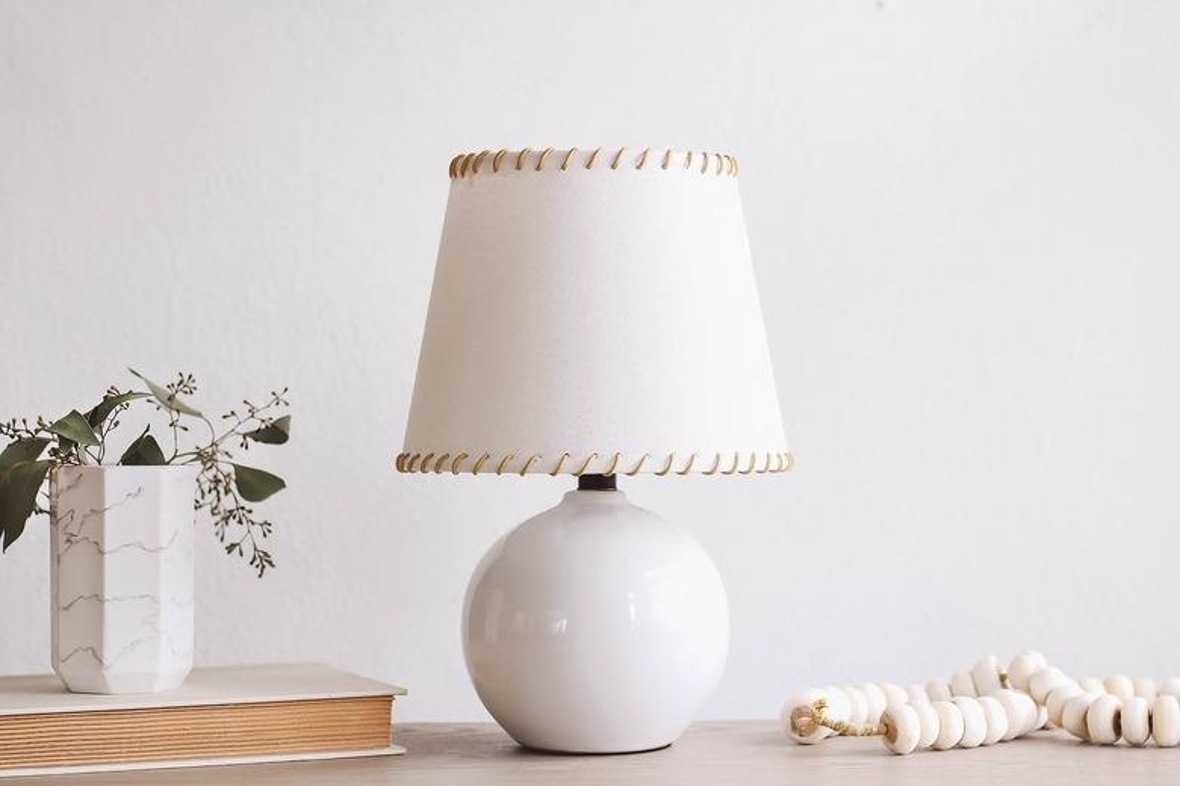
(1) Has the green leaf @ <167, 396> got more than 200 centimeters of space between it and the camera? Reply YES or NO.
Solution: NO
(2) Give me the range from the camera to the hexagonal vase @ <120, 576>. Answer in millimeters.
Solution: Maybe 1167 millimeters.
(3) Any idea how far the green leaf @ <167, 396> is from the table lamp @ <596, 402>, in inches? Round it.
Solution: Looks like 9 inches.
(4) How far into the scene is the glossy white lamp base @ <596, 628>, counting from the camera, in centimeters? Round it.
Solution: Roughly 116 centimeters from the viewpoint.
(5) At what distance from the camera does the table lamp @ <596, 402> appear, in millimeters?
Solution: 1132 millimeters or so.
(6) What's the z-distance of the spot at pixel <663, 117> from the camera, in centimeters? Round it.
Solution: Looks like 145 centimeters.
